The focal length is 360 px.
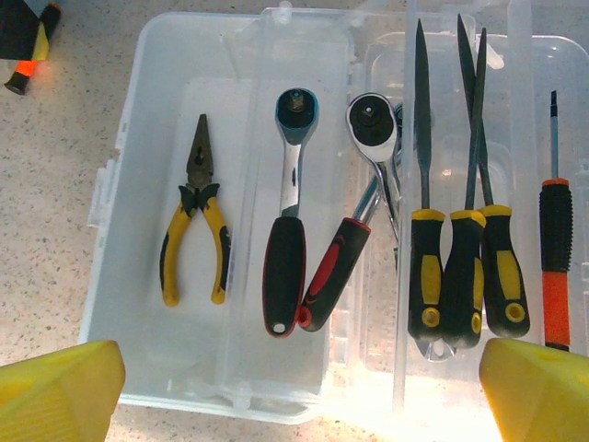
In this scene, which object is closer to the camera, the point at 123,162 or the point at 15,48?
the point at 123,162

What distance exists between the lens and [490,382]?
8.9cm

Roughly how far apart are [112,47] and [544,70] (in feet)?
1.278

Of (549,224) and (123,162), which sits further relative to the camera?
(123,162)

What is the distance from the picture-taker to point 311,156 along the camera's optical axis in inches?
12.07

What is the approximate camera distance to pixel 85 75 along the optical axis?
1.113 ft

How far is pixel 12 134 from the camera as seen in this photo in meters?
0.331

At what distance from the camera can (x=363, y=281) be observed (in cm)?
27.9

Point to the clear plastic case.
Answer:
(137, 139)

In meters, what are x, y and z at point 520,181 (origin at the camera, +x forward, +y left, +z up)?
(0.183, -0.115, 0.022)

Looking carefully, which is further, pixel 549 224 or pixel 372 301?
pixel 372 301

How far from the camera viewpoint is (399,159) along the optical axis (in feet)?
0.655

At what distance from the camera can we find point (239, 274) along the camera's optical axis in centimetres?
28.8

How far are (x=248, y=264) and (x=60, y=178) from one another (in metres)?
0.190

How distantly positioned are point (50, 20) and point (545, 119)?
0.469m

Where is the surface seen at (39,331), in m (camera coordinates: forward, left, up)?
(0.293, 0.211, -0.088)

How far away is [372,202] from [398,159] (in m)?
0.028

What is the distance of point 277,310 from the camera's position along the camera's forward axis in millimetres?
195
